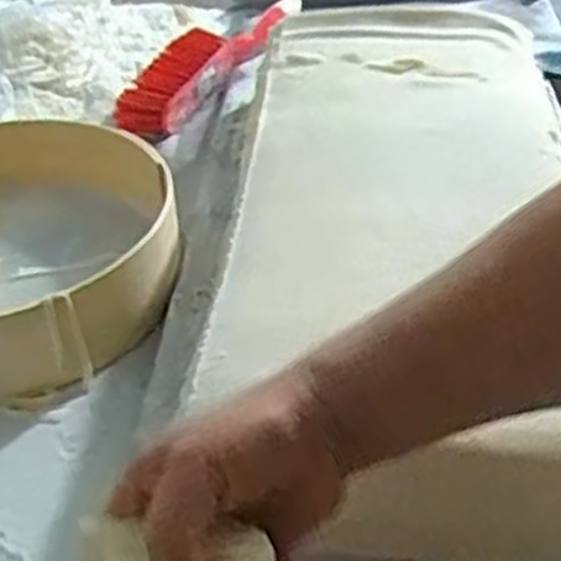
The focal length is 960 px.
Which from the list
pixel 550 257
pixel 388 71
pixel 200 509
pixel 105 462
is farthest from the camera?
pixel 388 71

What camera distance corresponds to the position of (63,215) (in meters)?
0.866

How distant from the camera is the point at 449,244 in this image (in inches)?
25.28

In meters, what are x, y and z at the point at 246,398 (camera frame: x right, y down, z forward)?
(-0.014, 0.048, 0.406)

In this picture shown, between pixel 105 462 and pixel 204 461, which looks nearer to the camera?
pixel 204 461

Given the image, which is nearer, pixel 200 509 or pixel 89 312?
pixel 200 509

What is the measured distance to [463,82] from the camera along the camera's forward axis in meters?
0.817

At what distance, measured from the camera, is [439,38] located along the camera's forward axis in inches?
34.46

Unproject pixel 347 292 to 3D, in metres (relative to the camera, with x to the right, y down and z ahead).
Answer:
(0.042, 0.007, 0.606)

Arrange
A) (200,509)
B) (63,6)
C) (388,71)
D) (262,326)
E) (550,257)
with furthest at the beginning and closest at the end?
(63,6) > (388,71) > (262,326) > (550,257) > (200,509)

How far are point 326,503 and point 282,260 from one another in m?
0.248

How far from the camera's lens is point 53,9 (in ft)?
3.621

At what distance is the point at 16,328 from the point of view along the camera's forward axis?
2.137 feet

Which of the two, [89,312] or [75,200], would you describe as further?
[75,200]

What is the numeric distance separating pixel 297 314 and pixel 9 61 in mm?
599

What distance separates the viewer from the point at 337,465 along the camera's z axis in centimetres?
41.1

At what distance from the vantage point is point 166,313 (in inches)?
28.85

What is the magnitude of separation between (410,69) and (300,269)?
0.288 m

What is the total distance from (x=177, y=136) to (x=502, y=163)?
14.59 inches

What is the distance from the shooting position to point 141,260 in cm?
70.2

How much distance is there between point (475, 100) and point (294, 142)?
16.1 centimetres

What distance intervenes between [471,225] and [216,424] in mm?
323

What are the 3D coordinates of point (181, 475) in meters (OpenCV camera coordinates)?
(-0.038, 0.074, 0.378)
